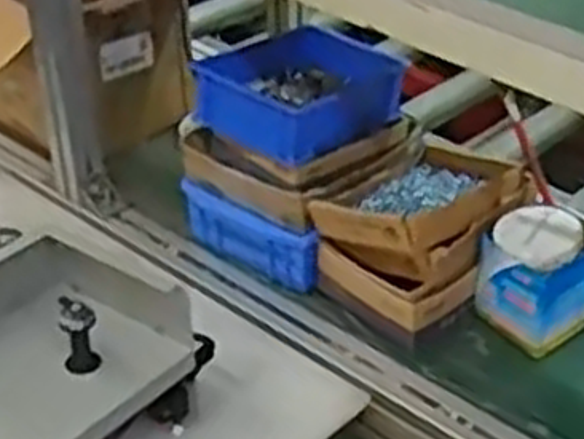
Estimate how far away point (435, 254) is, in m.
1.089
